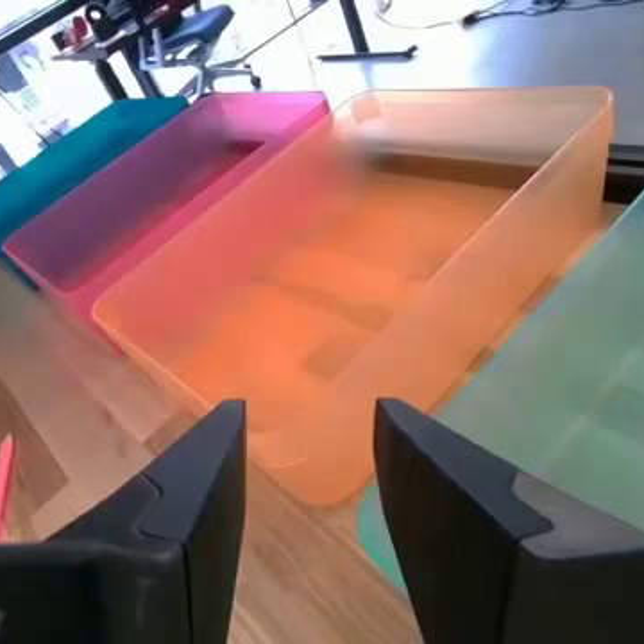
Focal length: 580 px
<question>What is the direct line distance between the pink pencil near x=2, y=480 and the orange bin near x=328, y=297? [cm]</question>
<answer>Best guess: 23.8 cm.</answer>
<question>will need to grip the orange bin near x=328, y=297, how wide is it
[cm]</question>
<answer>About 24.3 cm.</answer>
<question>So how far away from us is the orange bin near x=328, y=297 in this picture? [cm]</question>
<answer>I'd say 37.0 cm.</answer>
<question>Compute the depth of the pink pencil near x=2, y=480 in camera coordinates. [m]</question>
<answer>Roughly 0.365 m from the viewpoint.</answer>
